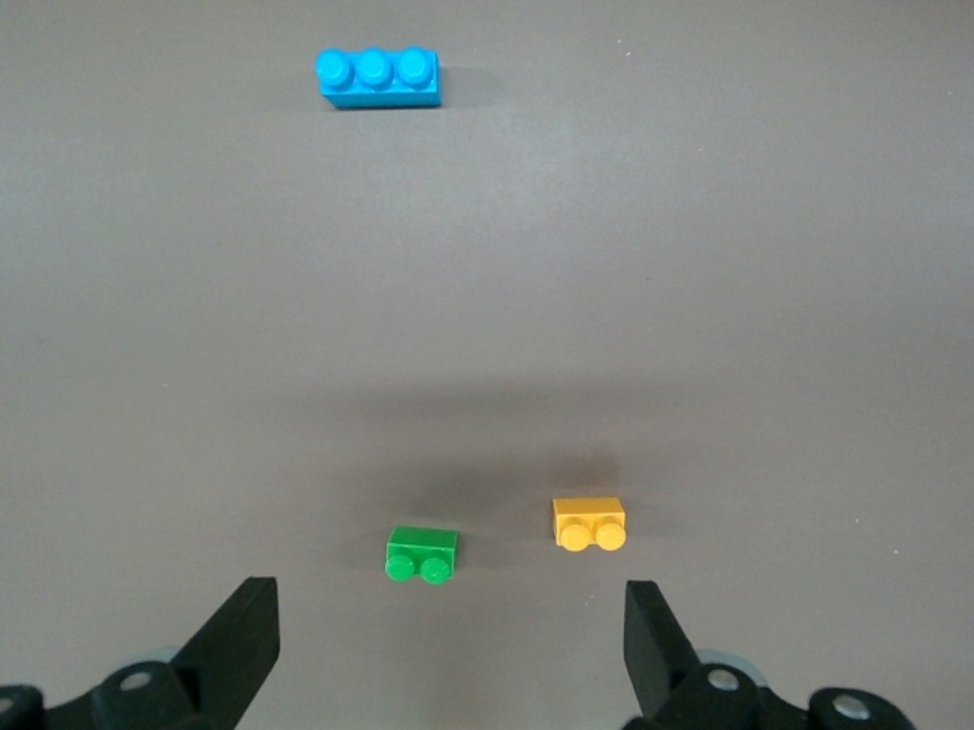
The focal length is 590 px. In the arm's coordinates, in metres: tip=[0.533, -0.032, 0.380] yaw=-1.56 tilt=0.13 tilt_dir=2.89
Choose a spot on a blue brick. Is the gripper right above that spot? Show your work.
Blue brick: pixel (379, 73)
Going straight down, the gripper lands at: (494, 351)
Gap right in the image ≈ -0.084 m
Gap up in the image ≈ 0.228 m
Image right, in the arm's axes = (cos(yaw), sin(yaw)) = (cos(-1.56), sin(-1.56)) = (0.011, -1.000)
Image up, in the arm's axes = (-sin(yaw), cos(yaw)) = (1.000, 0.011)
Move = gap right × image right + gap up × image up = -0.084 × (0.011, -1.000) + 0.228 × (1.000, 0.011) = (0.227, 0.087) m
New position = tip + move = (0.533, -0.032) + (0.227, 0.087) = (0.760, 0.055) m
Distance to move = √(0.227² + 0.087²) = 0.243 m
Lined up (within 0.02 m)? 0.243 ≥ 0.02, so no
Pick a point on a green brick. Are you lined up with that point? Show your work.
Green brick: pixel (422, 555)
Going straight down, the gripper lands at: (494, 351)
Gap right in the image ≈ -0.067 m
Gap up in the image ≈ -0.178 m
Image right, in the arm's axes = (cos(yaw), sin(yaw)) = (cos(-1.56), sin(-1.56)) = (0.011, -1.000)
Image up, in the arm's axes = (-sin(yaw), cos(yaw)) = (1.000, 0.011)
Move = gap right × image right + gap up × image up = -0.067 × (0.011, -1.000) + (-0.178) × (1.000, 0.011) = (-0.179, 0.065) m
New position = tip + move = (0.533, -0.032) + (-0.179, 0.065) = (0.354, 0.033) m
Distance to move = √((-0.179)² + 0.065²) = 0.190 m
Lined up (within 0.02 m)? 0.190 ≥ 0.02, so no
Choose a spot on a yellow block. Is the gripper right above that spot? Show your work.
Yellow block: pixel (589, 523)
Going straight down, the gripper lands at: (494, 351)
Gap right in the image ≈ 0.083 m
Gap up in the image ≈ -0.151 m
Image right, in the arm's axes = (cos(yaw), sin(yaw)) = (cos(-1.56), sin(-1.56)) = (0.011, -1.000)
Image up, in the arm's axes = (-sin(yaw), cos(yaw)) = (1.000, 0.011)
Move = gap right × image right + gap up × image up = 0.083 × (0.011, -1.000) + (-0.151) × (1.000, 0.011) = (-0.150, -0.085) m
New position = tip + move = (0.533, -0.032) + (-0.150, -0.085) = (0.383, -0.117) m
Distance to move = √((-0.150)² + (-0.085)²) = 0.172 m
Lined up (within 0.02 m)? 0.172 ≥ 0.02, so no
